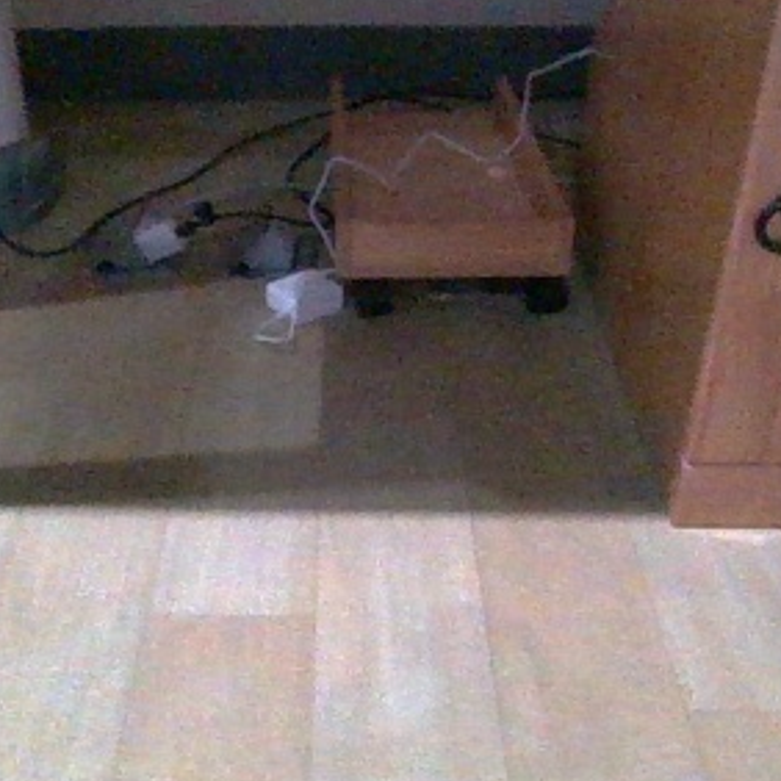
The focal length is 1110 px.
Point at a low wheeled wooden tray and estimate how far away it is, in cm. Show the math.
Position in the image: (458, 217)
Edges: (333, 181), (552, 178)
Size in pixels = √((552 − 333)² + (181 − 178)²) = 219 px
Physical size ≈ 25.1 cm
Distance = focal length × physical size ÷ size in pixels = 1110 × 25.1 ÷ 219 = 127.2 cm
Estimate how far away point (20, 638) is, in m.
0.810
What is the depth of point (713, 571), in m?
0.862
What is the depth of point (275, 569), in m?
0.873
